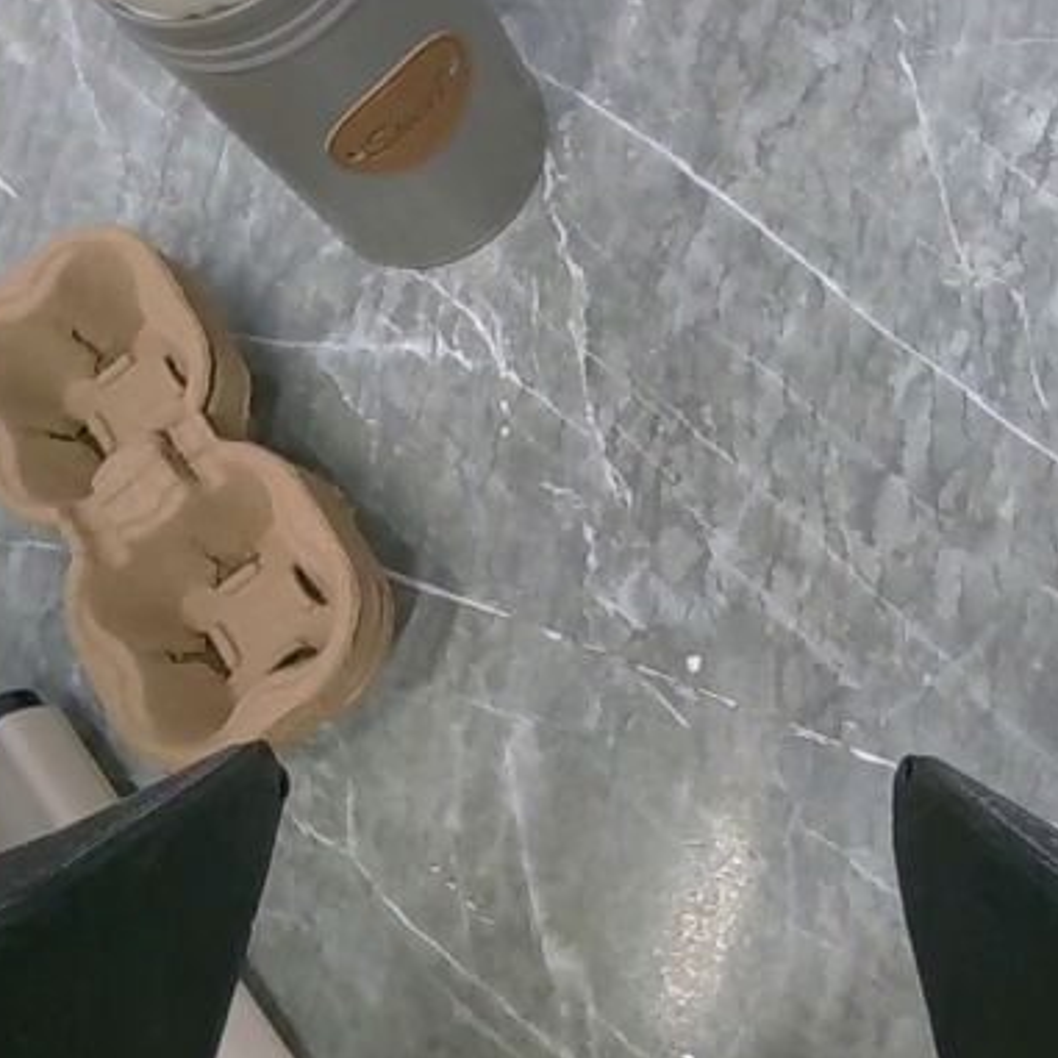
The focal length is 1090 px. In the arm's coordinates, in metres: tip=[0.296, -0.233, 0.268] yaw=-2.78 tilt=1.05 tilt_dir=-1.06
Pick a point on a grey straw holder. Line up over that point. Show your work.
Grey straw holder: at (384, 93)
Where the gripper would land: (791, 803)
Gap right in the image ≈ -0.117 m
Gap up in the image ≈ 0.225 m
Image right, in the arm's axes = (cos(yaw), sin(yaw)) = (cos(-2.78), sin(-2.78)) = (-0.935, -0.354)
Image up, in the arm's axes = (-sin(yaw), cos(yaw)) = (0.354, -0.935)
Move = gap right × image right + gap up × image up = -0.117 × (-0.935, -0.354) + 0.225 × (0.354, -0.935) = (0.189, -0.169) m
Goal = tip + move = (0.296, -0.233) + (0.189, -0.169) = (0.485, -0.402) m
Length of the move = √(0.189² + (-0.169)²) = 0.254 m
Lined up to begin with (within 0.02 m)? 0.254 ≥ 0.02, so no
